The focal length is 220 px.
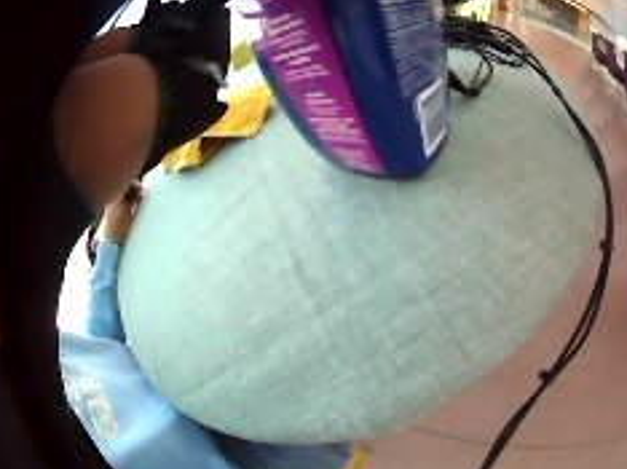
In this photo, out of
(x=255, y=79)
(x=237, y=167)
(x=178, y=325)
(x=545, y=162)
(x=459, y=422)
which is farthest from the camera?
(x=255, y=79)

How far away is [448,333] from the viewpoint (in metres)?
0.085

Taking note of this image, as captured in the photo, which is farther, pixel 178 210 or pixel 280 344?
pixel 178 210

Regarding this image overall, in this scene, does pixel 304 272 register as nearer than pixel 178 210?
Yes

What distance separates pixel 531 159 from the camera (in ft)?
0.326

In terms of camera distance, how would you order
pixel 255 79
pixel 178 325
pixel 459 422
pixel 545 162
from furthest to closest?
pixel 255 79, pixel 178 325, pixel 545 162, pixel 459 422

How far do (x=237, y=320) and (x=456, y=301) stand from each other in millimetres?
133

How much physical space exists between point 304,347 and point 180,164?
333 mm

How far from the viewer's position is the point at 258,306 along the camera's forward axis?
0.436 ft

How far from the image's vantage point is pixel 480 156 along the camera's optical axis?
0.120 metres

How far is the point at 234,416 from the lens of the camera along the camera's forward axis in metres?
0.106

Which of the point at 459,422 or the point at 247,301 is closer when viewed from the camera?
the point at 459,422

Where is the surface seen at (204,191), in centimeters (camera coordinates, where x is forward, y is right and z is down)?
(22.9, -12.3, -4.8)

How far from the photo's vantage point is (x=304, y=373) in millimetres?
102

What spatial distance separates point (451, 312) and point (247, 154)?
0.771 ft

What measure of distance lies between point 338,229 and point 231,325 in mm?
96

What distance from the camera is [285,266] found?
13.9cm

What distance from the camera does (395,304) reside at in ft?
0.337

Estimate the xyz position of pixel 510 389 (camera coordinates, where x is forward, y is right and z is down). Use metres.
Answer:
(0.054, 0.087, 0.073)

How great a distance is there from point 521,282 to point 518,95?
0.193 meters

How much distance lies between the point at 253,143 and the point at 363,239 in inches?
7.19

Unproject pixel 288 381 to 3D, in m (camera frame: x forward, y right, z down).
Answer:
(0.103, -0.018, 0.080)

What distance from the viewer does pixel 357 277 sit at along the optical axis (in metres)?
0.117
